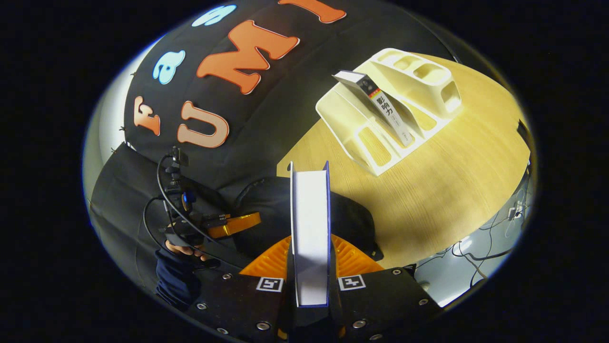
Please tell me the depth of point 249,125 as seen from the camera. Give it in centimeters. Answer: 68.5 centimeters
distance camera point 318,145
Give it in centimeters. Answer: 66.0 centimeters
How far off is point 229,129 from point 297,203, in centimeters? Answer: 72.3 centimeters
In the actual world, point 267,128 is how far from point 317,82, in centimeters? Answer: 35.6 centimeters
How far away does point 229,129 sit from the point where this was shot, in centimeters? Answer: 67.2 centimeters
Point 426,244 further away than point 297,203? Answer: yep
